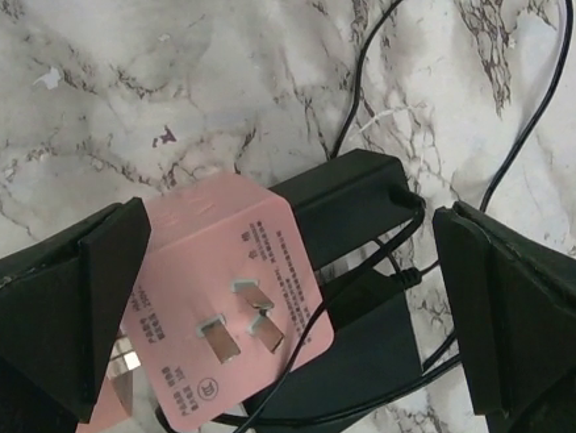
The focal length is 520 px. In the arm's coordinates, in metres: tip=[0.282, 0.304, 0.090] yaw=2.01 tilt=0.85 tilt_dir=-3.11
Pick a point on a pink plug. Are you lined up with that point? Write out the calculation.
Pink plug: pixel (229, 290)
Going straight down, the gripper lands at: (273, 206)
Error right in the picture ≈ -0.015 m
Error up in the picture ≈ -0.025 m
Picture right, in the arm's axes = (cos(yaw), sin(yaw)) = (cos(2.01), sin(2.01)) = (-0.425, 0.905)
Picture up, in the arm's axes = (-sin(yaw), cos(yaw)) = (-0.905, -0.425)
Move = error right × picture right + error up × picture up = -0.015 × (-0.425, 0.905) + (-0.025) × (-0.905, -0.425) = (0.029, -0.003) m
Goal = tip + move = (0.282, 0.304) + (0.029, -0.003) = (0.311, 0.301) m
Distance to move = √(0.029² + (-0.003)²) = 0.029 m
Lined up (within 0.02 m)? 0.029 ≥ 0.02, so no
